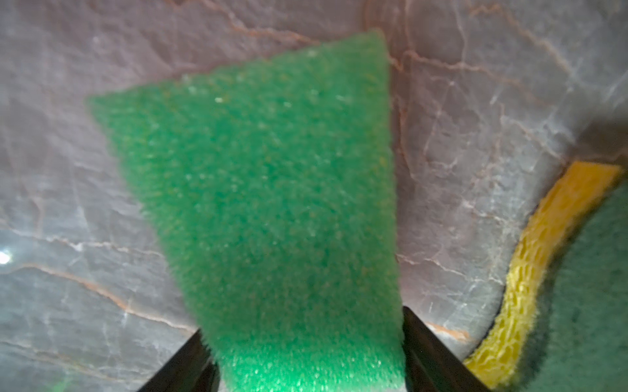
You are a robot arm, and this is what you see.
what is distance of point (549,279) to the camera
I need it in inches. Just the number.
3.2

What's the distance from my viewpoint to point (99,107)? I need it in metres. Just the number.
0.068

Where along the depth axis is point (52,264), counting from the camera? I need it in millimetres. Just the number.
83

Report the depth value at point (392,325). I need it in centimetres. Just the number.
8.2

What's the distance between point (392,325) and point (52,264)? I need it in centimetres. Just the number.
13.0

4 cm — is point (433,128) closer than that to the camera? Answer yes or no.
no

